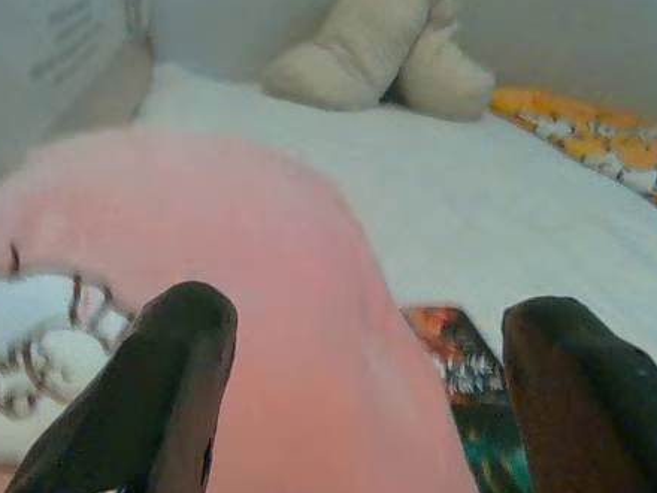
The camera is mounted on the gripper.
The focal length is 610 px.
Operator: Camera-to-surface at (178, 226) range?
A: 41.5 cm B: 29.4 cm
Robot: B
Operator: What's the length of the vector from the surface at (126, 357) to the surface at (6, 153)?
A: 24.0 cm B: 44.2 cm C: 81.2 cm D: 149.3 cm
Robot: B
Operator: Which object lies further away from the lens, the surface at (6, 153) or the surface at (624, 457)?
A: the surface at (624, 457) B: the surface at (6, 153)
Robot: B
Operator: I'm trying to tell which is farther from the camera, the surface at (126, 357) or the surface at (136, 0).
A: the surface at (136, 0) B: the surface at (126, 357)
Robot: A
